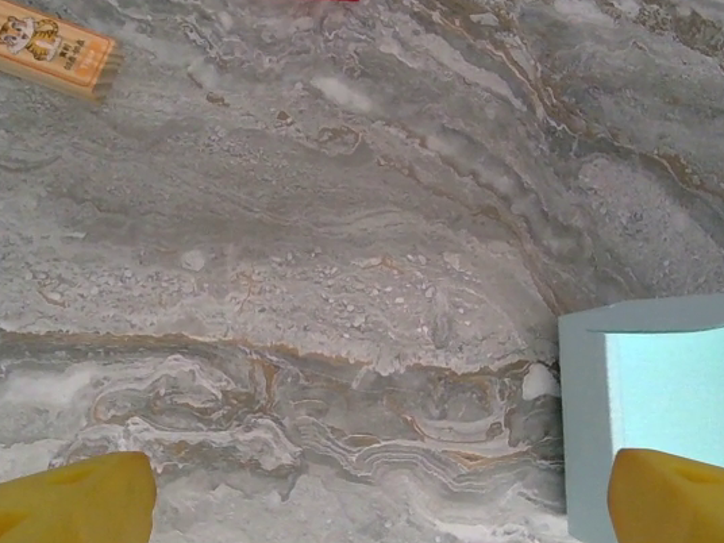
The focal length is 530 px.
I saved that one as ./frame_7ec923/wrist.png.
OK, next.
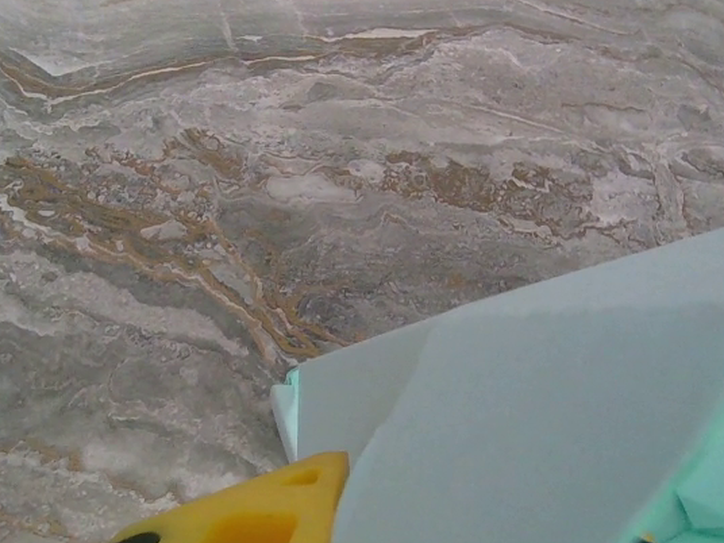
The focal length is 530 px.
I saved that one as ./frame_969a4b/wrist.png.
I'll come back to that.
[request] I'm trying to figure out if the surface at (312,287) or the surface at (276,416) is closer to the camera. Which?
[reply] the surface at (276,416)
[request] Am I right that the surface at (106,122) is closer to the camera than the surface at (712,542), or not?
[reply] nope
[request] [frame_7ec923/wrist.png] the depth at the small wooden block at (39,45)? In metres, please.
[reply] 0.245 metres
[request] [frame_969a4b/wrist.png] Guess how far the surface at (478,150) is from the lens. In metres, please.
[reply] 0.274 metres
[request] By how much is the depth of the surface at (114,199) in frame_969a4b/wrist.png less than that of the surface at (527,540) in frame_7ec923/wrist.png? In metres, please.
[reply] 0.040 metres
